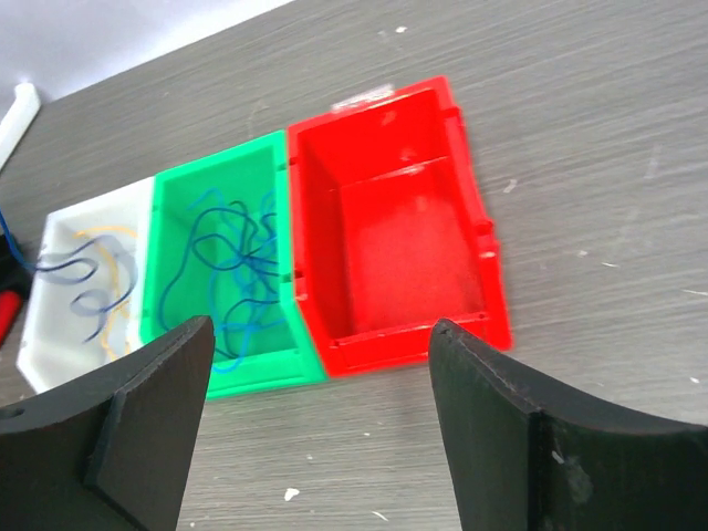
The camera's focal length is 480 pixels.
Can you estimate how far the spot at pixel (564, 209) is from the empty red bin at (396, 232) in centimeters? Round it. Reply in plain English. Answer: The segment joining the empty red bin at (396, 232) and the spot at pixel (564, 209) has a length of 12 centimeters.
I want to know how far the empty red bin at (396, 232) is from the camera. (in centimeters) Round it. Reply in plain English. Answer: Relative to the camera, the empty red bin at (396, 232) sits at a depth of 38 centimeters.
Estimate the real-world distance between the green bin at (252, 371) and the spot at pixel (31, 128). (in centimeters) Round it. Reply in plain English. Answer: distance from the green bin at (252, 371) to the spot at pixel (31, 128) is roughly 56 centimeters
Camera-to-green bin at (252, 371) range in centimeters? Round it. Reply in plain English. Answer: The green bin at (252, 371) lies at roughly 33 centimeters from the camera.
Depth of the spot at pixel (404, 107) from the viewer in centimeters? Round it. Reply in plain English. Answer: The photo places the spot at pixel (404, 107) at a depth of 34 centimeters.
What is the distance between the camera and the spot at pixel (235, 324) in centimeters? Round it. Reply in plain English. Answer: The spot at pixel (235, 324) has a depth from the camera of 39 centimeters.
